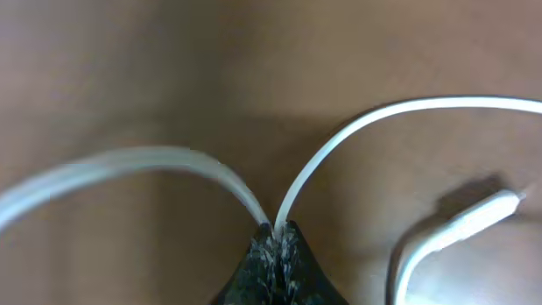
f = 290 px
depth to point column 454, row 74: 3.8 in
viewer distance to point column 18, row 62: 5.0 in
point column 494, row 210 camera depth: 3.5 in
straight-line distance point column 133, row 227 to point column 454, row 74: 5.1 in
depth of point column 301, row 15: 4.2 in
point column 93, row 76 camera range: 4.7 in
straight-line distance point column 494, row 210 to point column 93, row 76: 6.2 in
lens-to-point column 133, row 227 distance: 4.4 in
